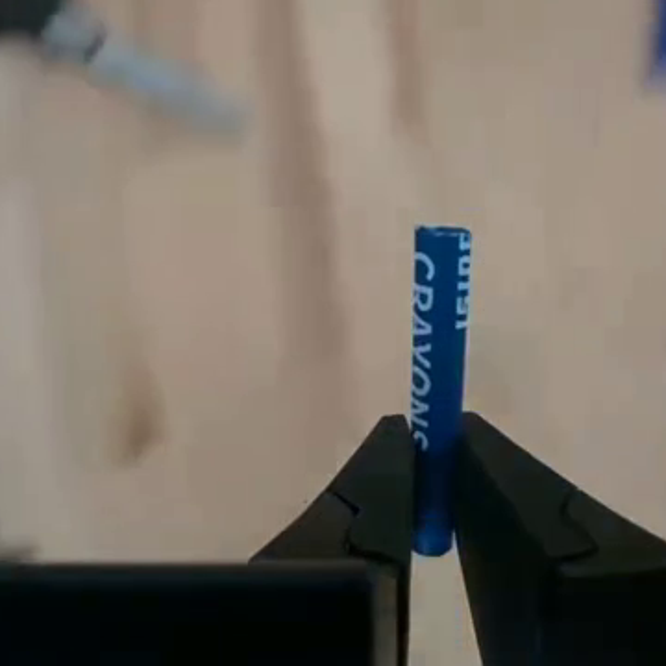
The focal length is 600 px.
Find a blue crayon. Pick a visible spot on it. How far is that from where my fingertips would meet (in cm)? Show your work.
Where the fingertips would meet: at (427, 438), depth ~ 10.9 cm
Blue crayon: at (443, 241), depth ~ 8.4 cm
Forward = object depth - fingertip depth = 8.4 - 10.9 = -2.5 cm
Right of the fingertips ~ 0.0 cm
Down from the fingertips ~ -3.2 cm
Total distance = sqrt(forward**2 + right**2 + down**2) = sqrt((-2.5)**2 + 0.0**2 + (-3.2)**2) = 4.1 cm
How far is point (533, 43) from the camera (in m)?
0.259
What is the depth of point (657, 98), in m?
0.254
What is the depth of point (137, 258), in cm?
27.4
